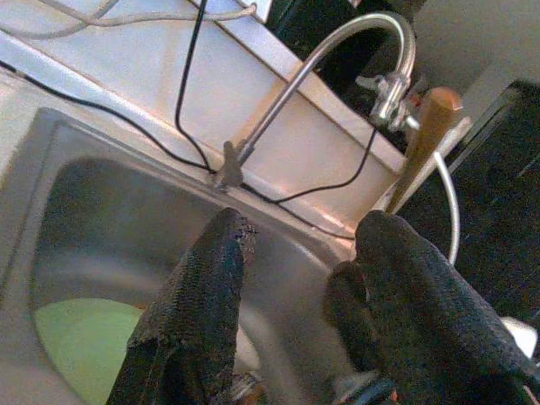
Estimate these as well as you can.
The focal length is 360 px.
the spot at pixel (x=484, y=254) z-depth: 0.539 m
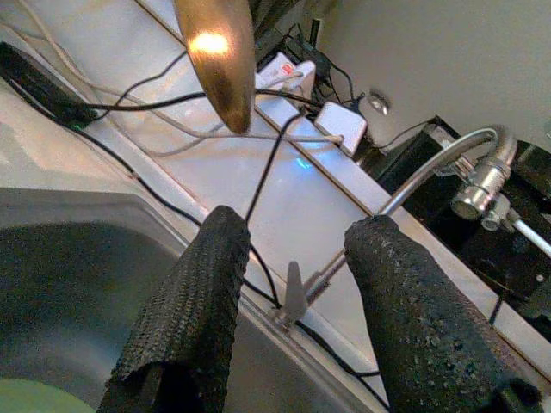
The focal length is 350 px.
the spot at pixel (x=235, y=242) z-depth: 0.090 m
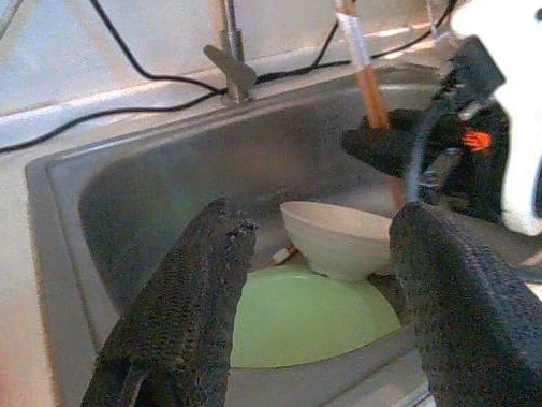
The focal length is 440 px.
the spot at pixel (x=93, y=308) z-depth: 0.253 m
